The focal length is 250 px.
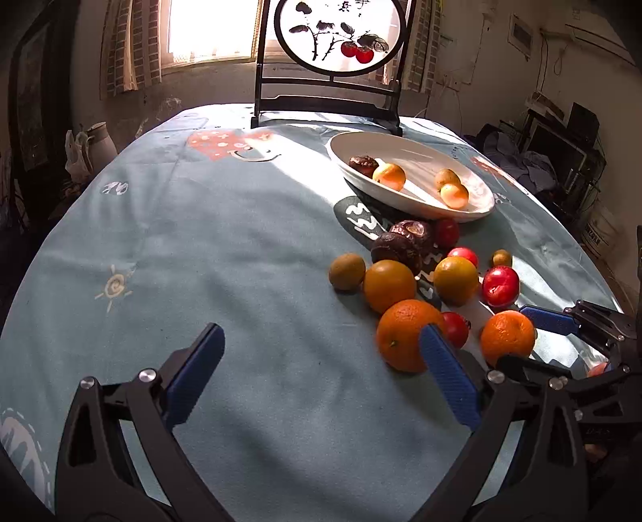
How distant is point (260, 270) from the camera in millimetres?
188

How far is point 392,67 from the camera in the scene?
0.781 m

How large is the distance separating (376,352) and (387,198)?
16.0 centimetres

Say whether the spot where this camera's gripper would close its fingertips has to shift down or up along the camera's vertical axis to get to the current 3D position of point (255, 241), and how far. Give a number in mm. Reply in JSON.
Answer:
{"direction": "up", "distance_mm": 46}

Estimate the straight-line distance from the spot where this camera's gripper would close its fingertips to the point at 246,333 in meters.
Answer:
0.053

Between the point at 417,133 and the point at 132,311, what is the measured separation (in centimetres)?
72.1

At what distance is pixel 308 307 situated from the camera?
0.170 m

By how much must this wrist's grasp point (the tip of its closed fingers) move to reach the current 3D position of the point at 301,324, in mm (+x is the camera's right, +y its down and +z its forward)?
(-13, 12, 28)

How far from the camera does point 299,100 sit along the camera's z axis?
504 mm

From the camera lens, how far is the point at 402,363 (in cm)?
12.7

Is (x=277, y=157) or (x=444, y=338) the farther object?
(x=277, y=157)

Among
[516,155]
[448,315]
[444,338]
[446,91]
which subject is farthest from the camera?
[446,91]

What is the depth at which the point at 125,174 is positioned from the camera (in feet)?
0.852

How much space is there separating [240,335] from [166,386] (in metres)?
0.086

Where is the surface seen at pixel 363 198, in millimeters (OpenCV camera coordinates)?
(50, -66, 284)

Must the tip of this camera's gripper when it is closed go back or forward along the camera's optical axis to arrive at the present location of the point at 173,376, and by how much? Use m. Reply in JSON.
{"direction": "back", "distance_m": 0.065}

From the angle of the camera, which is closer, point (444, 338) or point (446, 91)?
point (444, 338)

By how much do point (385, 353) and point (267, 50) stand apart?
4.030 feet

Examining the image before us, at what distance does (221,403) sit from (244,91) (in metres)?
1.204

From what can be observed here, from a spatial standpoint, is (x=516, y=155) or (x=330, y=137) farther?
(x=516, y=155)

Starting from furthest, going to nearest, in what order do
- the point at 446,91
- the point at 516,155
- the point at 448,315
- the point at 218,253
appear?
the point at 446,91, the point at 516,155, the point at 218,253, the point at 448,315

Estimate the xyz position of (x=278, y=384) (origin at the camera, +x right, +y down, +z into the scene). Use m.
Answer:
(-0.024, 0.075, 0.127)

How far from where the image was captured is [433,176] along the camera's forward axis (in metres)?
0.364

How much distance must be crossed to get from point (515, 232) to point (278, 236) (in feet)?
1.121

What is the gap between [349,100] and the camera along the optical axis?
525mm

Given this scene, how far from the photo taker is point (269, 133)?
41.2 cm

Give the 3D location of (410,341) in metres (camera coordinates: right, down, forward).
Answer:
(0.048, 0.047, 0.122)
